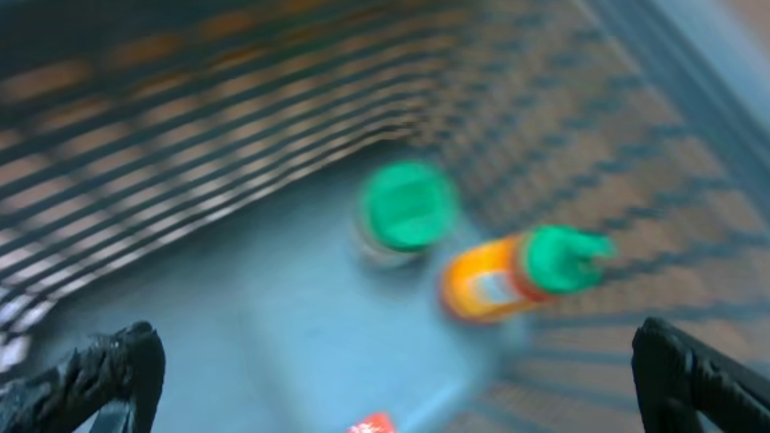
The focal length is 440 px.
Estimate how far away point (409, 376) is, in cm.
35.5
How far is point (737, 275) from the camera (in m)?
0.234
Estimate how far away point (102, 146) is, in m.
0.207
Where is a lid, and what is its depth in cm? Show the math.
Pixel: (409, 193)
Endpoints: (366, 214), (454, 196)
Size in the image = √((454 - 366)² + (214 - 196)²) = 90 px
Physical size ≈ 6.7 cm
Distance from the camera = focal length × physical size / size in the image = 440 × 6.7 / 90 = 32.8 cm
